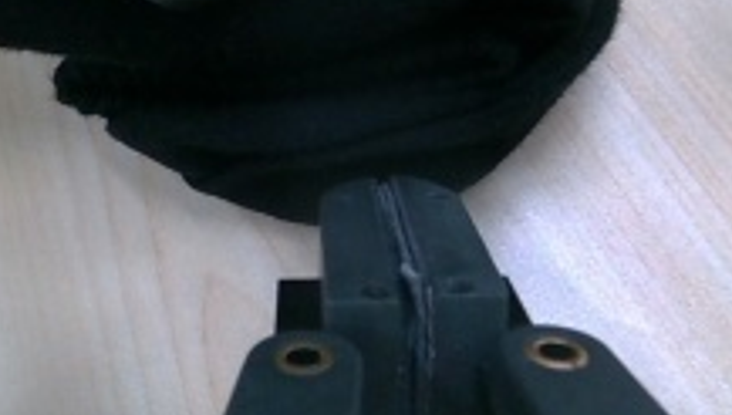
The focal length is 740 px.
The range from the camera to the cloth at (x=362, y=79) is 10.1 centimetres.
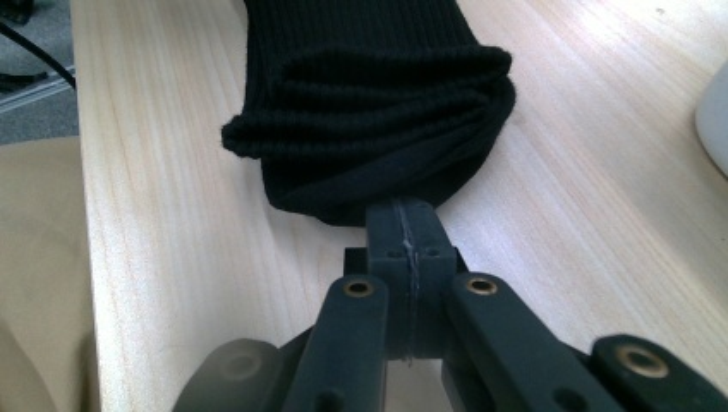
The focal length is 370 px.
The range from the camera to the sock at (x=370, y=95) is 10.4 centimetres.
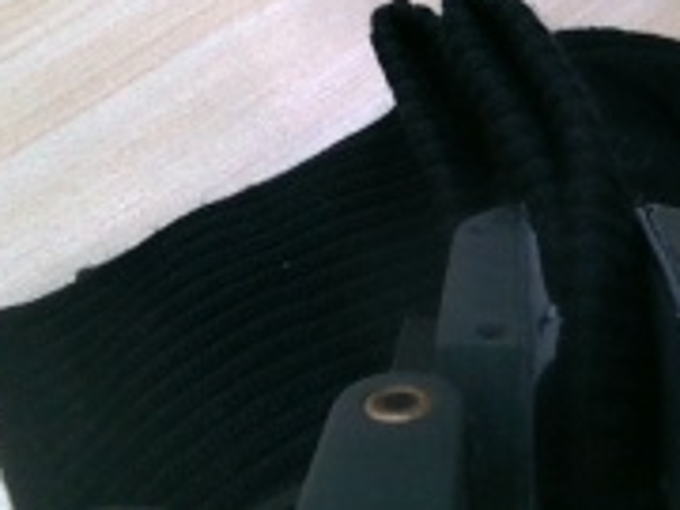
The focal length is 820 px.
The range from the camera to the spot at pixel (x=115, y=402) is 11.8 centimetres.
